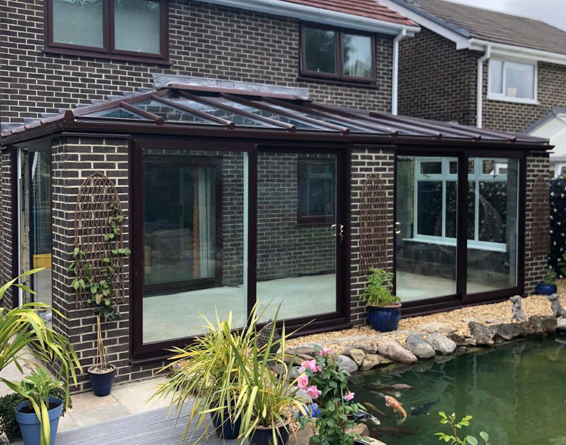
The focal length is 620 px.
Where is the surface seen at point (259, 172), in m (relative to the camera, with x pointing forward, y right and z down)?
(7.47, -0.28, -0.59)

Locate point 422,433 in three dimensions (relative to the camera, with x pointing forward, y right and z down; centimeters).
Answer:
(548, 123, 186)

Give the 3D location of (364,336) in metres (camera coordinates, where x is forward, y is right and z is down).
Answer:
(7.86, 1.03, 1.44)

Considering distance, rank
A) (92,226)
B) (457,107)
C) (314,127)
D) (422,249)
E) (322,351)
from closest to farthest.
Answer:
(322,351)
(92,226)
(314,127)
(422,249)
(457,107)

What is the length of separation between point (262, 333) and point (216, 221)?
4.95 ft

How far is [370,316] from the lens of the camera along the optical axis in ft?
26.8

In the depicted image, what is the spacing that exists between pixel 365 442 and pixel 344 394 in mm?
499

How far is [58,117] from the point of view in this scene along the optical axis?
674 centimetres

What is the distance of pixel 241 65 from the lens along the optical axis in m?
10.1

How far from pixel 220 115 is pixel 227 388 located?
3.81 m

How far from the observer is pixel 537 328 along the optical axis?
341 inches

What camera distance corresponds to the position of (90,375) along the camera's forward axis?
5.97m

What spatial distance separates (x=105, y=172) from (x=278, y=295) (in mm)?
2719

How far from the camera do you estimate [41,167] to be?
7.18m

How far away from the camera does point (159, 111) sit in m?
6.95

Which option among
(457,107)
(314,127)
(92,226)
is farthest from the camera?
(457,107)

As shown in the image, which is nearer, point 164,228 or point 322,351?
point 322,351

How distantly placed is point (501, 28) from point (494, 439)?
44.5 ft

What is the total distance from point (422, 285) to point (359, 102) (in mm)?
3860

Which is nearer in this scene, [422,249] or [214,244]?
[214,244]

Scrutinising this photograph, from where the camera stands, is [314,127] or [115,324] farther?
[314,127]

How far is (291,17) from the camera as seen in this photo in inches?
417

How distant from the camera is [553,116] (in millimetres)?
15352
